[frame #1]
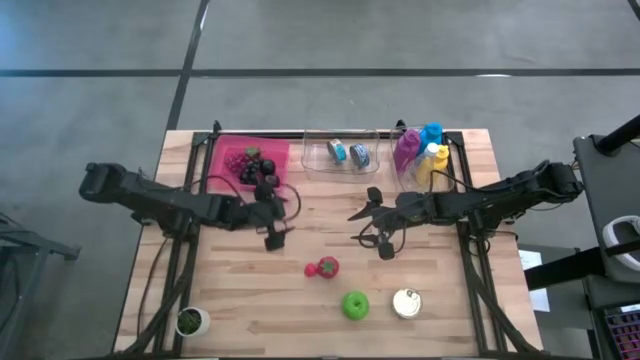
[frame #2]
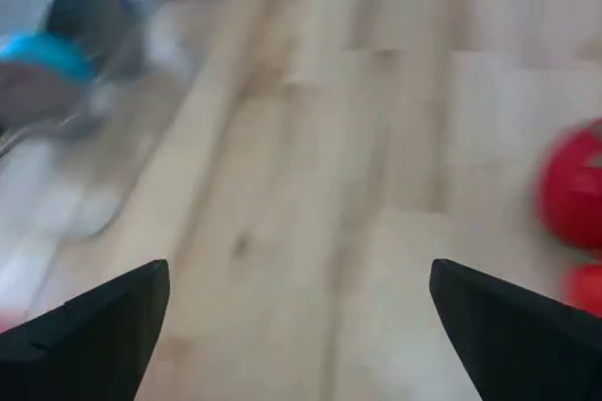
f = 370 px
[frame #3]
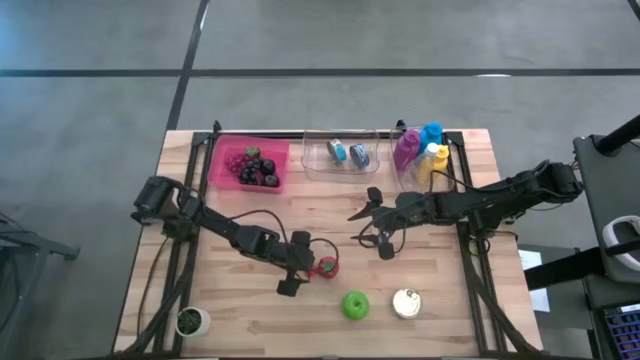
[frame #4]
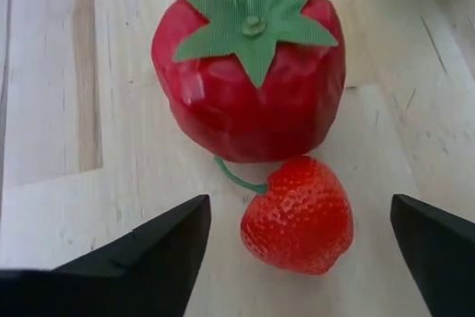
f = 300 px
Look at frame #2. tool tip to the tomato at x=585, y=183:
16 cm
